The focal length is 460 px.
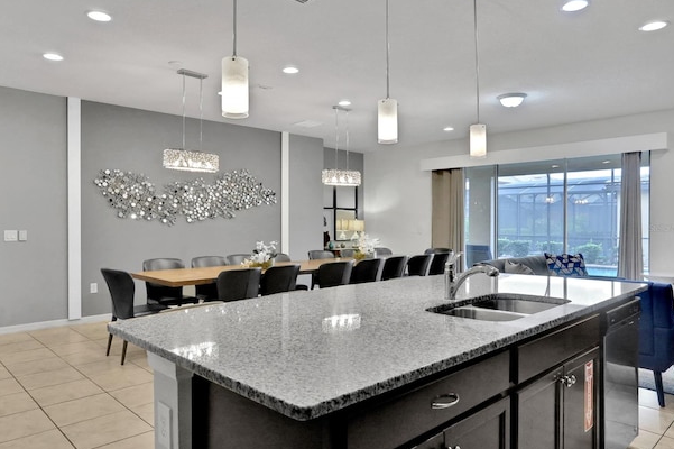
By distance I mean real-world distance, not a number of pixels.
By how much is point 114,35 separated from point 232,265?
8.50 feet

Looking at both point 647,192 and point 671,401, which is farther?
point 647,192

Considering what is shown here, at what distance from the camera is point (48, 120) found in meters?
5.41

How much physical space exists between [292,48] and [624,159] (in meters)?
5.17

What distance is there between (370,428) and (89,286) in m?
5.65

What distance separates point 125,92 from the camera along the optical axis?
5343mm

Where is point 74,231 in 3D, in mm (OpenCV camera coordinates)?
(-3176, 88, 5523)

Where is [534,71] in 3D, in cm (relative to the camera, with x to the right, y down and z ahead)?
(196, -152, 463)

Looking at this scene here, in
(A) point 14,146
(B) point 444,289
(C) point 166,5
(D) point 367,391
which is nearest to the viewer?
(D) point 367,391

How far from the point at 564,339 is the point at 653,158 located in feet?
18.9

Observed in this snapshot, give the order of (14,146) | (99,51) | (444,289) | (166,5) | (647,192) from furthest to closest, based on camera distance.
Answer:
1. (647,192)
2. (14,146)
3. (99,51)
4. (166,5)
5. (444,289)

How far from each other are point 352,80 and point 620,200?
4.42 m

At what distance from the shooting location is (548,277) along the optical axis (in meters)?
3.10

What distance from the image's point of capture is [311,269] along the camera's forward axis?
4938mm

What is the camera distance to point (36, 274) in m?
5.32

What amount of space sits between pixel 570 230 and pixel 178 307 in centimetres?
588

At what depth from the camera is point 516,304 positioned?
92.7 inches

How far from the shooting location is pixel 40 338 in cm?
493

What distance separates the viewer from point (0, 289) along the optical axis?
5099 millimetres

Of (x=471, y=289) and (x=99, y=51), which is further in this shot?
(x=99, y=51)

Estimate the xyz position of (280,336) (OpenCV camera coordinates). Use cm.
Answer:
(-18, 36, 149)

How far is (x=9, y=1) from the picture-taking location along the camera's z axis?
316 centimetres

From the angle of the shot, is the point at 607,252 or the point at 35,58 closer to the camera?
the point at 35,58
